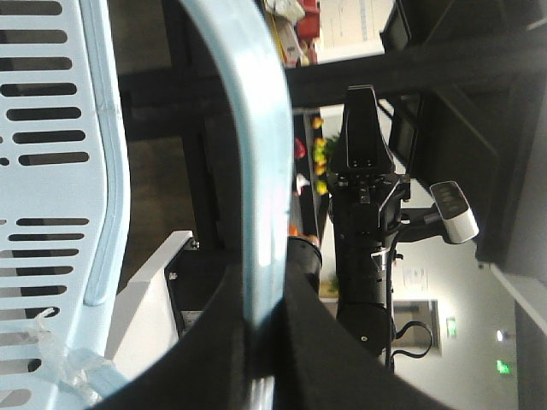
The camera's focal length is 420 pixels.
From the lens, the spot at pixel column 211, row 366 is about 68 millimetres away.
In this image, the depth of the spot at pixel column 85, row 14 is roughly 233 millimetres.
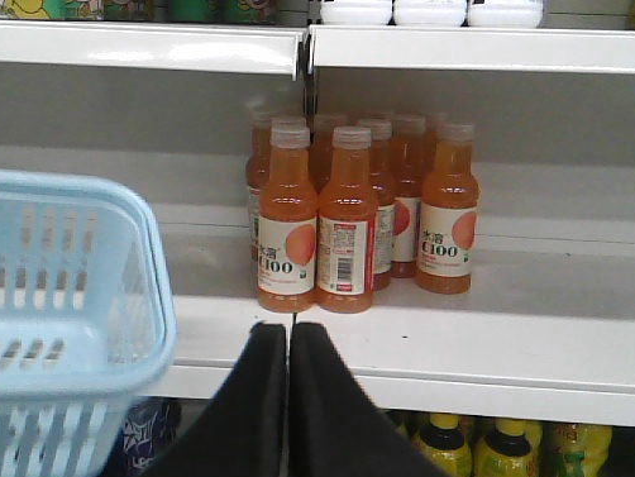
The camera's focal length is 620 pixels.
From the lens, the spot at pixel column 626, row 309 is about 721 millimetres away.
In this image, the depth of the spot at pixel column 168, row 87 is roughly 823 millimetres.
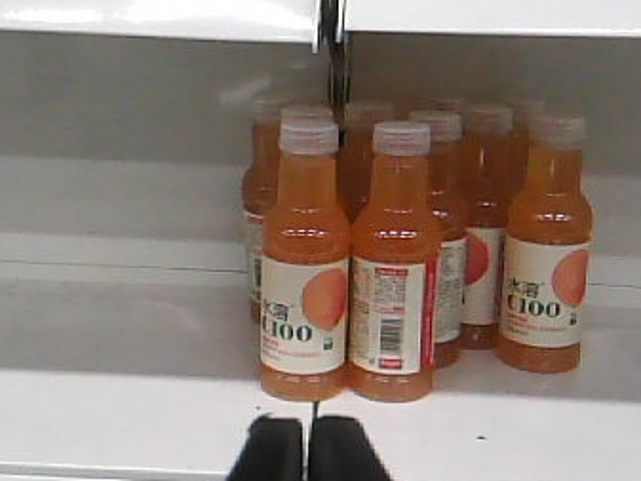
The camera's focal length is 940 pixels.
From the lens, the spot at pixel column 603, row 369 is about 734 millimetres away.
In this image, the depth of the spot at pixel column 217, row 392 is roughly 676 millimetres.
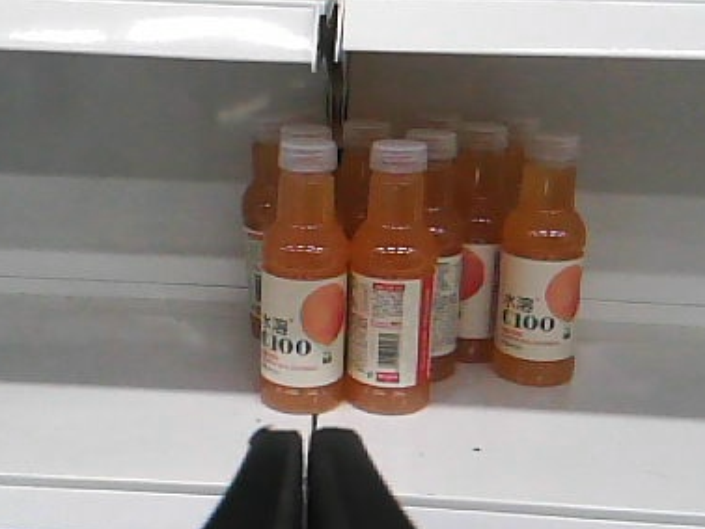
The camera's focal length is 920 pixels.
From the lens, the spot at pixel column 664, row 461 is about 630 millimetres away.
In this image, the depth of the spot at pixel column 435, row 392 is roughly 712 millimetres.
